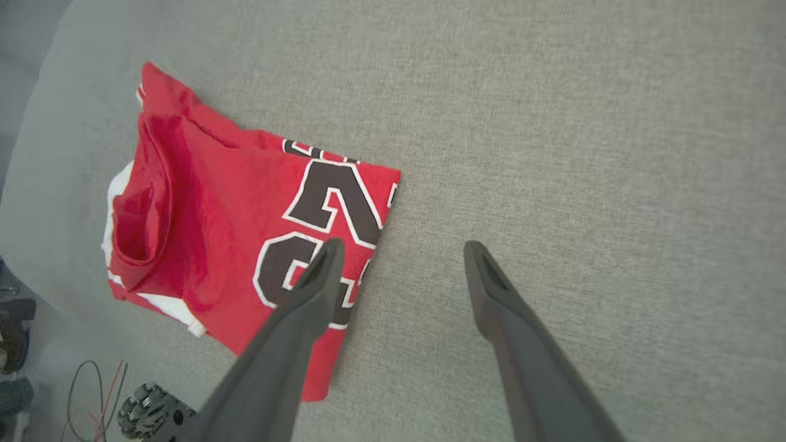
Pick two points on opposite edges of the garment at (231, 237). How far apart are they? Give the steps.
True span ≈ 14.9 cm
Edge pixels: (191, 331), (276, 135)
Span in pixels = sqrt((276 - 191)^2 + (331 - 135)^2) = 214 px
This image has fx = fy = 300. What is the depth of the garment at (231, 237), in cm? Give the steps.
Distance from the camera = focal length * true span / span in pixels = 300 * 14.9 / 214 = 20.9 cm
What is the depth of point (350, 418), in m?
0.189
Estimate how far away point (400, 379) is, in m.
0.177
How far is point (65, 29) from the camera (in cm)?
40.2
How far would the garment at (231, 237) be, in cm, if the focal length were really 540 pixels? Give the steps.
Distance from the camera = focal length * true span / span in pixels = 540 * 14.9 / 214 = 37.6 cm
